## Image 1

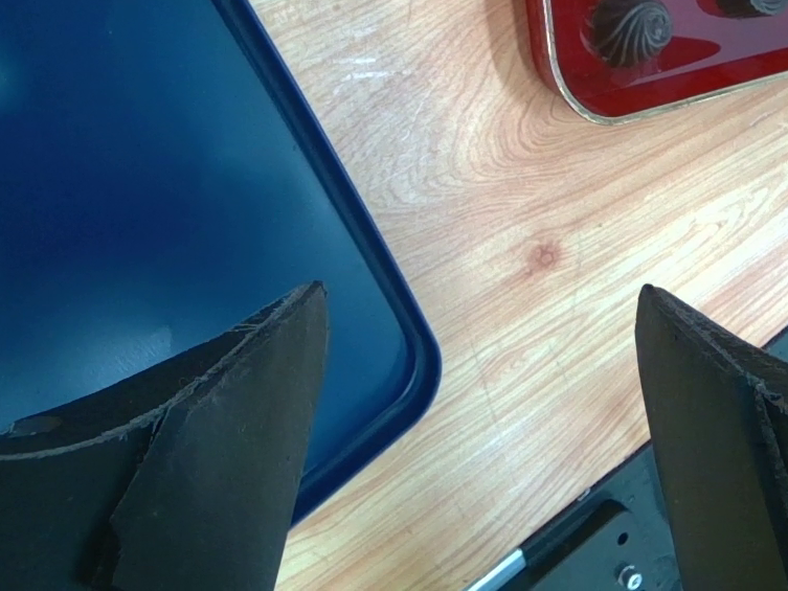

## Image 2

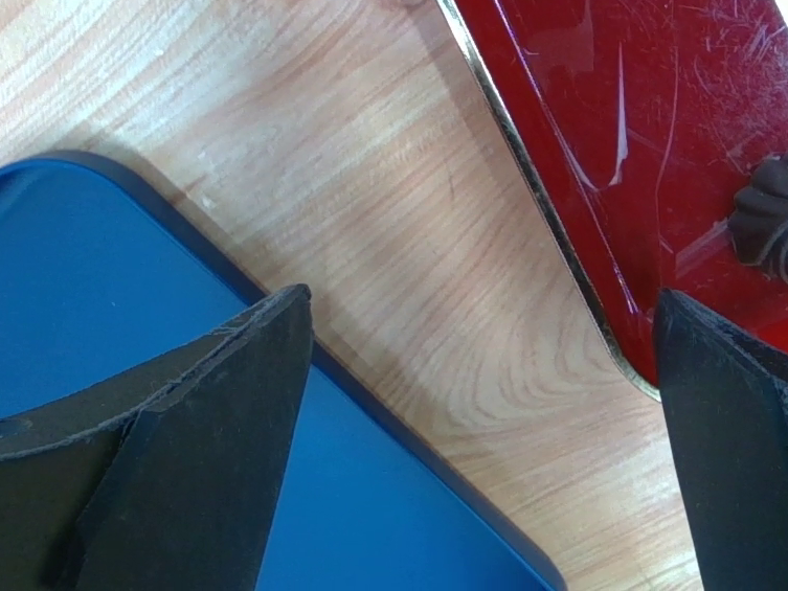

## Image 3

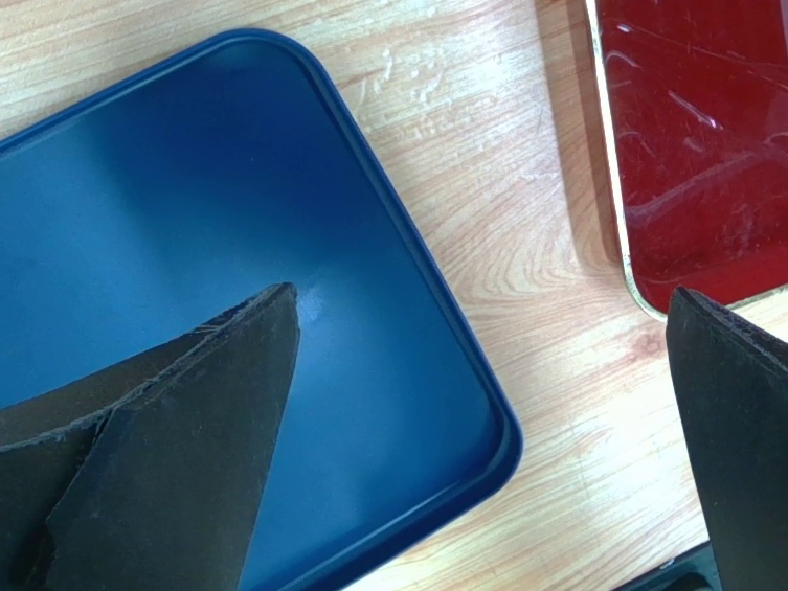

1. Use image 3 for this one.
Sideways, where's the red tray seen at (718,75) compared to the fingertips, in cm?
right 8.3
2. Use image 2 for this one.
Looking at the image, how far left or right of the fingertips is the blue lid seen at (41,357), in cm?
left 11.0
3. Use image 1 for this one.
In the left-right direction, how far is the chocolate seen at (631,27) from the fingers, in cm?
right 5.2
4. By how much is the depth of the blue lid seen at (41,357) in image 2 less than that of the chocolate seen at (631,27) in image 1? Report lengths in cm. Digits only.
7.7
